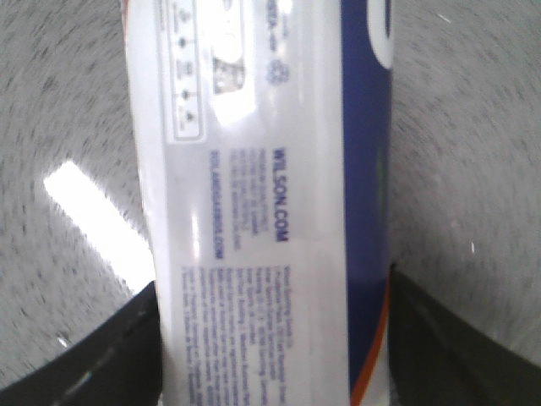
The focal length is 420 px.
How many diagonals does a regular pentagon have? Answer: Five diagonals
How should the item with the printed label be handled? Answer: Hold it by its sides with a steady, moderate grip so it doesn't slip or get crushed.
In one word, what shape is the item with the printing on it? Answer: Cylinder
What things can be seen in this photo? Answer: There is a white and blue Wilson container, a pair of dark gripper fingers and a speckled grey surface.
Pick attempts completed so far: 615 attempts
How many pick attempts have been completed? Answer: 615 attempts
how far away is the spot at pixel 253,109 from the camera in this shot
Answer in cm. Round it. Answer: 9 cm
